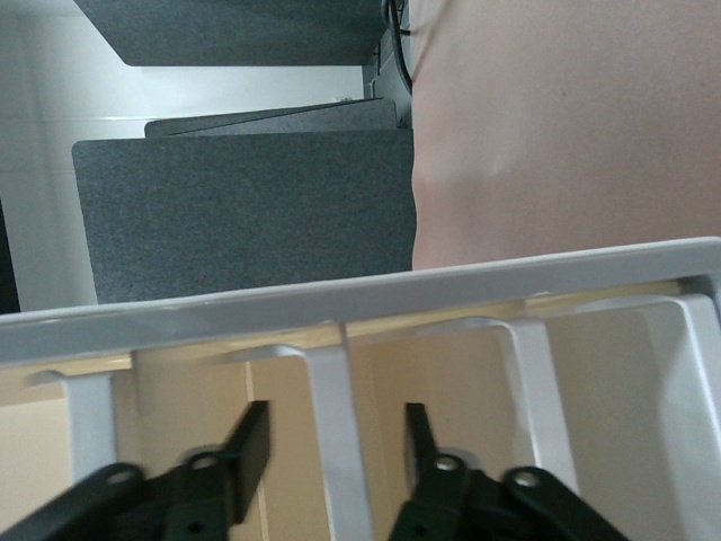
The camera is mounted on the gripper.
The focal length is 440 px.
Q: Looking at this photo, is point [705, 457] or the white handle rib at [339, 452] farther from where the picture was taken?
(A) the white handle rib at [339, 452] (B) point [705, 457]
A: B
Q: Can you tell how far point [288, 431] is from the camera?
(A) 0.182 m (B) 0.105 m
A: A
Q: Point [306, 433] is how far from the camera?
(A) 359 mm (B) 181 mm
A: B
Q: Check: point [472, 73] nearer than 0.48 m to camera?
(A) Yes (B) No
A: A
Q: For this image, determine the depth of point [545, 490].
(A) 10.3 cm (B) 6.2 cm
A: A
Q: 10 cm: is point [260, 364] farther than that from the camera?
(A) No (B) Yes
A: B
